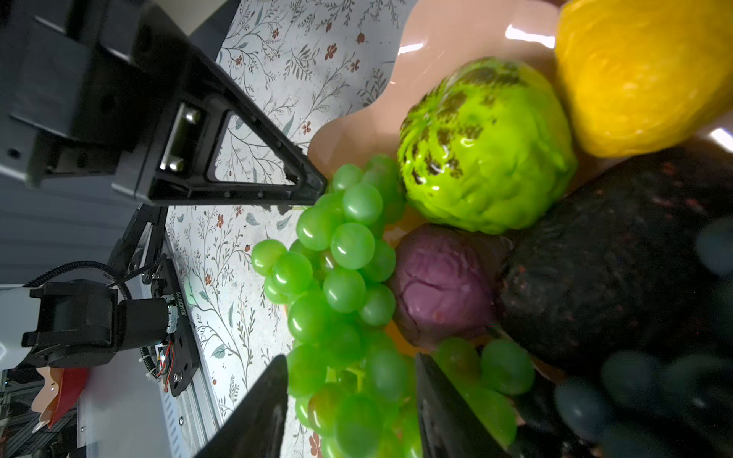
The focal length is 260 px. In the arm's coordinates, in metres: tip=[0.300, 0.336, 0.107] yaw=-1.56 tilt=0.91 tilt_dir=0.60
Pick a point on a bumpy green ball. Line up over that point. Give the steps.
Bumpy green ball: pixel (487, 159)
Spot straight below the gripper: (370, 362)
Error right in the image ≈ 0.052 m
Error up in the image ≈ 0.067 m
Image right, in the arm's axes = (cos(yaw), sin(yaw)) = (cos(-1.56), sin(-1.56)) = (0.011, -1.000)
Image up, in the arm's axes = (-sin(yaw), cos(yaw)) = (1.000, 0.011)
Move = error right * image right + error up * image up = 0.052 * (0.011, -1.000) + 0.067 * (1.000, 0.011) = (0.068, -0.051) m
Target = tip + move = (0.300, 0.336) + (0.068, -0.051) = (0.368, 0.285) m
Length of the move = sqrt(0.068^2 + (-0.051)^2) = 0.085 m
Lined up before moving (within 0.02 m)? 0.085 >= 0.02, so no
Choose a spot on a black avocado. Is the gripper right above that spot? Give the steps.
Black avocado: pixel (607, 275)
Spot straight below the gripper: (370, 362)
Error right in the image ≈ 0.080 m
Error up in the image ≈ 0.030 m
Image right, in the arm's axes = (cos(yaw), sin(yaw)) = (cos(-1.56), sin(-1.56)) = (0.011, -1.000)
Image up, in the arm's axes = (-sin(yaw), cos(yaw)) = (1.000, 0.011)
Move = error right * image right + error up * image up = 0.080 * (0.011, -1.000) + 0.030 * (1.000, 0.011) = (0.031, -0.080) m
Target = tip + move = (0.300, 0.336) + (0.031, -0.080) = (0.331, 0.256) m
Length of the move = sqrt(0.031^2 + (-0.080)^2) = 0.086 m
Lined up (within 0.02 m)? 0.086 >= 0.02, so no
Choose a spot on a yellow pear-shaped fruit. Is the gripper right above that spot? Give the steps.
Yellow pear-shaped fruit: pixel (645, 54)
Spot straight below the gripper: (370, 362)
Error right in the image ≈ 0.096 m
Error up in the image ≈ 0.090 m
Image right, in the arm's axes = (cos(yaw), sin(yaw)) = (cos(-1.56), sin(-1.56)) = (0.011, -1.000)
Image up, in the arm's axes = (-sin(yaw), cos(yaw)) = (1.000, 0.011)
Move = error right * image right + error up * image up = 0.096 * (0.011, -1.000) + 0.090 * (1.000, 0.011) = (0.091, -0.095) m
Target = tip + move = (0.300, 0.336) + (0.091, -0.095) = (0.391, 0.241) m
Length of the move = sqrt(0.091^2 + (-0.095)^2) = 0.132 m
Lined up (within 0.02 m)? 0.132 >= 0.02, so no
